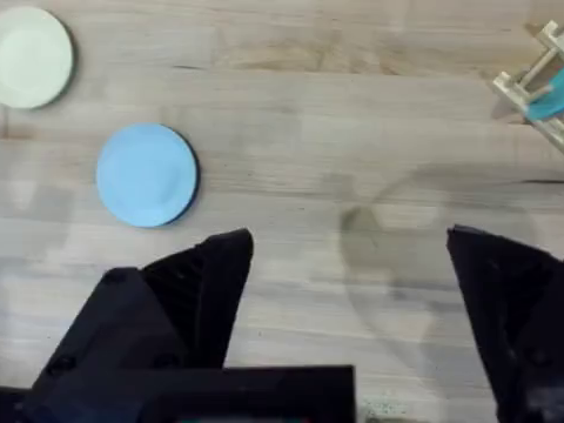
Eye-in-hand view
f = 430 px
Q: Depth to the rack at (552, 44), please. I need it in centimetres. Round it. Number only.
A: 43
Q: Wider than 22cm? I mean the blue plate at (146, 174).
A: No.
